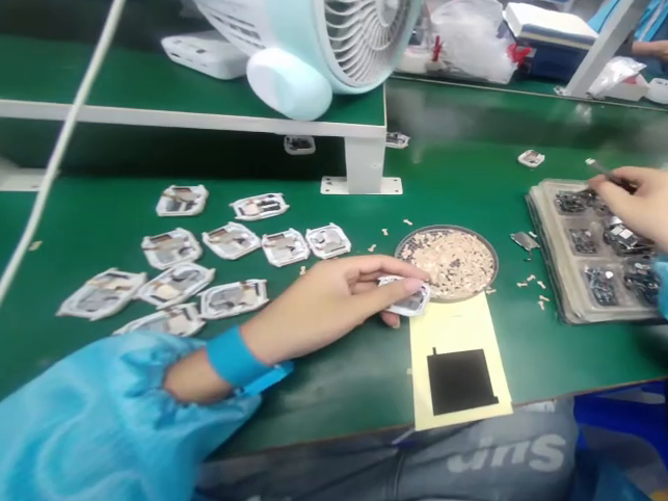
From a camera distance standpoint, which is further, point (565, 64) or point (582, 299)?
point (565, 64)

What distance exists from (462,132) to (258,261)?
0.680 meters

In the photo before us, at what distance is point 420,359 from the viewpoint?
0.317 meters

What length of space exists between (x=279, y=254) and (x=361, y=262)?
0.416 feet

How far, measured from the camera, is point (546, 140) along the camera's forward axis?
2.586 ft

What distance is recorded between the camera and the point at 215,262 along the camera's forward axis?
0.405 meters

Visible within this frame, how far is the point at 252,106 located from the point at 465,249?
0.951ft

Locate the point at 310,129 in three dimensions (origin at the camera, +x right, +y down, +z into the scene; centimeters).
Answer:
(-2.6, -14.9, 31.7)

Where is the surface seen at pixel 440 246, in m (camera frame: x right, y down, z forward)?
(0.115, -0.002, 0.368)

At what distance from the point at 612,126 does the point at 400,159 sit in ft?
2.199

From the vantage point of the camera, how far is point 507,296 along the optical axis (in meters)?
0.337

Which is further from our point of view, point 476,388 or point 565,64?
point 565,64

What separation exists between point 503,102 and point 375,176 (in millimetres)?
558

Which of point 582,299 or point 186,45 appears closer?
point 582,299

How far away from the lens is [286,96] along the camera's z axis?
0.837ft

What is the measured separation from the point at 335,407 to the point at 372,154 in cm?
30.1

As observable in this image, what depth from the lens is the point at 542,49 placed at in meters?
0.552

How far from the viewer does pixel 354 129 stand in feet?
1.021

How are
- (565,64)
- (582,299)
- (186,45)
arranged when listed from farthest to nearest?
(565,64) > (186,45) > (582,299)

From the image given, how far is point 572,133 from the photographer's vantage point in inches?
28.84

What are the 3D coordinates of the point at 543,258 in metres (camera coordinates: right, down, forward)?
(0.243, 0.023, 0.349)

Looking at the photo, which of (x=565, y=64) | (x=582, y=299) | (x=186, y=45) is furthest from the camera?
(x=565, y=64)

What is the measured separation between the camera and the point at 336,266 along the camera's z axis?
0.937 feet
